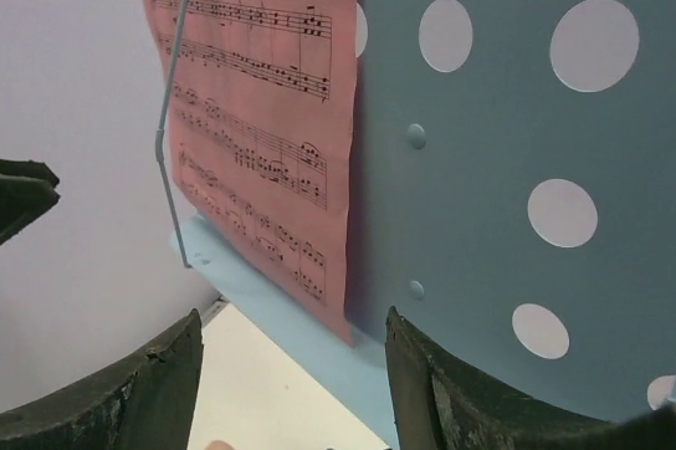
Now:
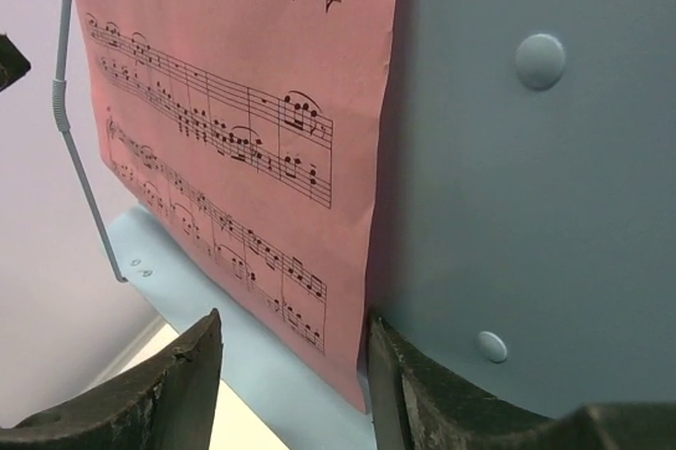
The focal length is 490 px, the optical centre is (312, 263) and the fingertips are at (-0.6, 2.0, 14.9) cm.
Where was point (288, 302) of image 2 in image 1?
[303, 272]
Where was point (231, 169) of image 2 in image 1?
[269, 187]
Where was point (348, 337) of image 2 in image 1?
[338, 291]
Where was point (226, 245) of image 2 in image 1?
[264, 237]
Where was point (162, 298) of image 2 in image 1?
[216, 279]
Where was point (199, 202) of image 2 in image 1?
[247, 209]
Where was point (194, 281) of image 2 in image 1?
[238, 266]
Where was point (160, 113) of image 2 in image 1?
[223, 150]
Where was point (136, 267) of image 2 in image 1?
[197, 258]
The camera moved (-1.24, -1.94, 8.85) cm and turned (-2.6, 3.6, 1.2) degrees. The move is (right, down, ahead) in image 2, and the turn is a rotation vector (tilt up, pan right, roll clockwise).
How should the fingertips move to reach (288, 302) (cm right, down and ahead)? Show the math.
In image 1: (303, 272)
Lens distortion: small
Without the rotation = (303, 272) rotated by (2.6, -3.6, -1.2) degrees = (272, 250)
Disparity in y = 250 − 302 = -52 px
Pixels from centre = 250 − 263 = -13 px
Depth = (focal length × move down − pixels from centre × move ahead) ÷ disparity = (490 × (-1.94) − (-13) × 8.85) ÷ (-52) = (-950.6 − (-115.05)) ÷ (-52) = -835.55 ÷ (-52) = 16.1 cm
Right of the camera = (x − centre x) × depth ÷ focal length = (288 − 312) × 16.1 ÷ 490 = -0.8 cm
Down from the camera = (y − centre y) × depth ÷ focal length = (302 − 263) × 16.1 ÷ 490 = 1.3 cm
Offset = (right, down, depth) − fingertips = (-0.8, 1.3, 16.1) − (-0.6, 2.0, 14.9) = (-0.2, -0.7, 1.2) cm
Would the fingertips close on that exact spot? maybe
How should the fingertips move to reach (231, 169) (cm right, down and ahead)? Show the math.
In image 1: (269, 187)
Lens distortion: small
Without the rotation = (269, 187) rotated by (2.6, -3.6, -1.2) degrees = (235, 165)
Disparity in x = 235 − 231 = 4 px, too small to triangulate
Depth by eye ≈ 15.6 cm
Right of the camera = (x − centre x) × depth ÷ focal length = (231 − 312) × 15.6 ÷ 490 = -2.6 cm
Down from the camera = (y − centre y) × depth ÷ focal length = (169 − 263) × 15.6 ÷ 490 = -3.0 cm
Offset = (right, down, depth) − fingertips = (-2.6, -3.0, 15.6) − (-0.6, 2.0, 14.9) = (-2.0, -5.0, 0.7) cm
Would the fingertips close on that exact spot? no
